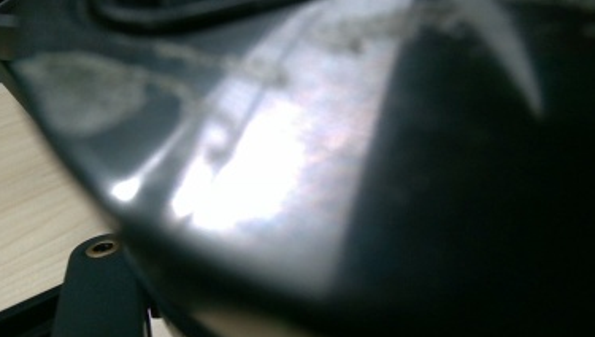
What's farther from the viewpoint: the spot at 18,277 or the spot at 2,207?
the spot at 2,207
I'd like the distance from the camera to the spot at 23,175.
approximately 29.7 centimeters
How far back from the lens is the spot at 56,194?
approximately 28.1 centimeters
The spot at 2,207 to the spot at 56,194, how far?
approximately 4.2 centimeters
